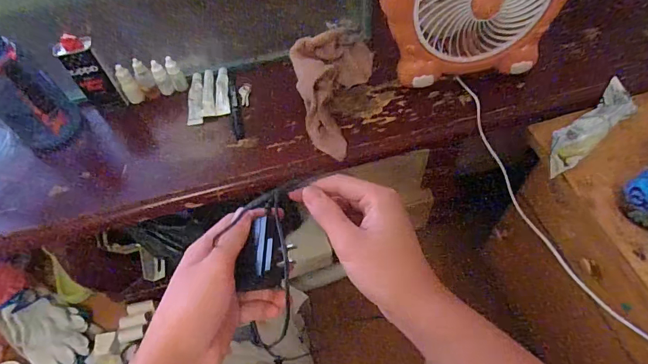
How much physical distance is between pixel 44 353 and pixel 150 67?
0.713 meters

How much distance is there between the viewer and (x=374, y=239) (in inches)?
12.16

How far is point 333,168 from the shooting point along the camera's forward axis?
0.573 m

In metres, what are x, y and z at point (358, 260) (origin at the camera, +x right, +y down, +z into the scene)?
(0.026, 0.059, 0.308)

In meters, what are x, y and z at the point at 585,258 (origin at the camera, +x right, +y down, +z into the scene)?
(0.376, 0.110, 0.587)

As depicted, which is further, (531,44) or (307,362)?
(307,362)

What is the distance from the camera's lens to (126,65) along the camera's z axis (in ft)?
2.020

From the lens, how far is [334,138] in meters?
0.577

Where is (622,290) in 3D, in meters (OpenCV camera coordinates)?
(0.391, 0.142, 0.534)

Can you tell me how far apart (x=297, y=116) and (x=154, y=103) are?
0.793 feet

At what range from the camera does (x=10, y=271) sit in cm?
94.6

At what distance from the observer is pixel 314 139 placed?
0.576 m

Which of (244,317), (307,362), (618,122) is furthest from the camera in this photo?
(307,362)

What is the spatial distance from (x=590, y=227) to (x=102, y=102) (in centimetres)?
73.6

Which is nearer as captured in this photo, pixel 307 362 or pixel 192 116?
pixel 192 116

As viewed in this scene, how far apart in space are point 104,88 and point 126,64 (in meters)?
0.049

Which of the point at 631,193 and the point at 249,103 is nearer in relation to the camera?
the point at 631,193

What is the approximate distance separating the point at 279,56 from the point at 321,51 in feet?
0.444

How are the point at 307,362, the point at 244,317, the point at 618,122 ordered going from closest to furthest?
the point at 244,317 < the point at 618,122 < the point at 307,362

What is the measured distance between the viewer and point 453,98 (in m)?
0.614

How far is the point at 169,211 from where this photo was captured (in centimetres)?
62.2

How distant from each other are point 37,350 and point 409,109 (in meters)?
0.937

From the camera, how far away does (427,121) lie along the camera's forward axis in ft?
1.994
